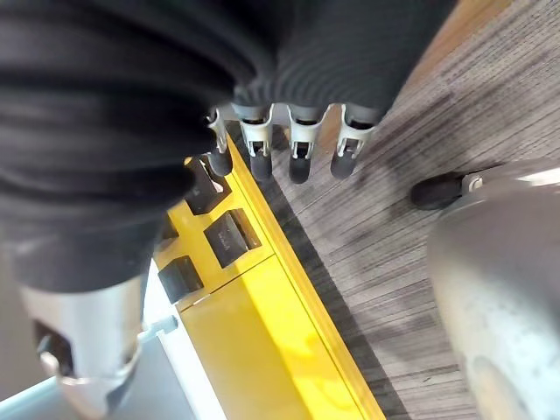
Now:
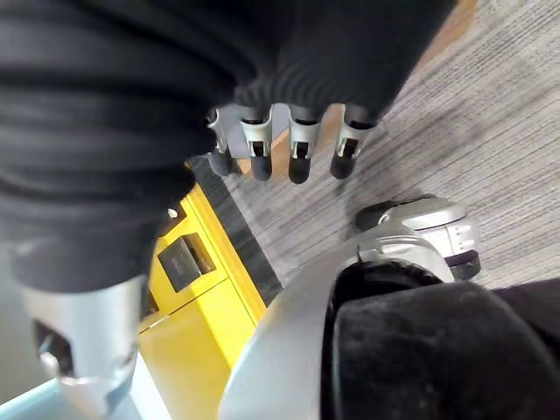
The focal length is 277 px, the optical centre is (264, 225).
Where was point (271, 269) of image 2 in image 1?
[314, 249]
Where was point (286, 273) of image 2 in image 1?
[330, 253]
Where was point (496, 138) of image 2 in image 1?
out of view
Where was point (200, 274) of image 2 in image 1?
[247, 249]
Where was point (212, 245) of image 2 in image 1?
[257, 221]
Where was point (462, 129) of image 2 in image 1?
[543, 86]
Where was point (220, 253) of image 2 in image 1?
[266, 229]
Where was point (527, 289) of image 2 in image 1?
out of view
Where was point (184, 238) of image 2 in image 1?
[230, 213]
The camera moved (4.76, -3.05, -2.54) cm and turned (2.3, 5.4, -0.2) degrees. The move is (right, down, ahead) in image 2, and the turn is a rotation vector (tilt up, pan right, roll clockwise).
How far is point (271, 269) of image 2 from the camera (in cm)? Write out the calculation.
Same point in image 1: (314, 249)
Lens distortion: small
With the camera's turn undone = (314, 249) rotated by (-2.3, -5.4, 0.2) degrees = (287, 260)
Shift in x = 287 − 271 = 16 px
Pixels from centre = 287 − 264 = 23 px
Depth = (focal length × move right − pixels from centre × move ahead) / shift = (277 × 4.76 − 23 × (-2.54)) / 16 = (1318.52 − (-58.42)) / 16 = 1376.94 / 16 = 86.1 cm
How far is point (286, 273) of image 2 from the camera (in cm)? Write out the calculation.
Same point in image 1: (330, 253)
Lens distortion: small
With the camera's turn undone = (330, 253) rotated by (-2.3, -5.4, 0.2) degrees = (303, 264)
Shift in x = 303 − 286 = 17 px
Pixels from centre = 303 − 264 = 39 px
Depth = (focal length × move right − pixels from centre × move ahead) / shift = (277 × 4.76 − 39 × (-2.54)) / 17 = (1318.52 − (-99.06)) / 17 = 1417.58 / 17 = 83.4 cm
